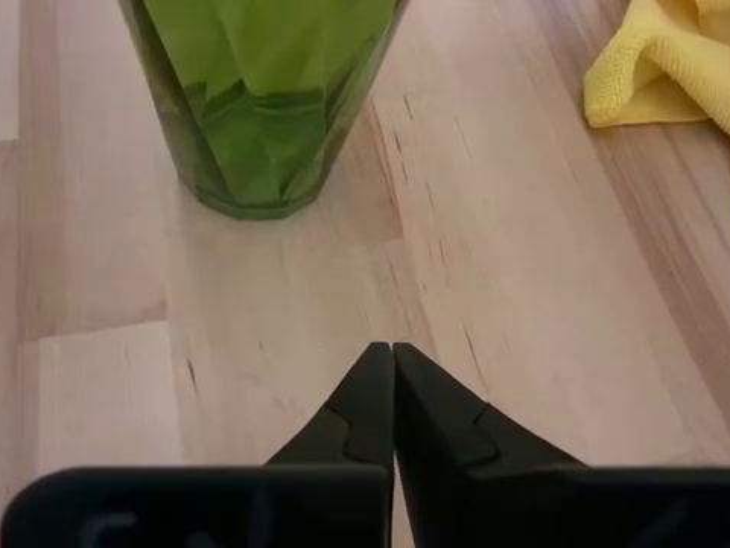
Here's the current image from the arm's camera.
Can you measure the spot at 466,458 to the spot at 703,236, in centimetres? approximately 23.7 centimeters
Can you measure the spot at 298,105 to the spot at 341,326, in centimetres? approximately 8.1 centimeters
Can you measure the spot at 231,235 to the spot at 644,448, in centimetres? approximately 17.6 centimeters
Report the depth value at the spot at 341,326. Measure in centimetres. approximately 18.0 centimeters
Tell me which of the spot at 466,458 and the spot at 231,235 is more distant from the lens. the spot at 231,235
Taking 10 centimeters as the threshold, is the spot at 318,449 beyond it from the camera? nope
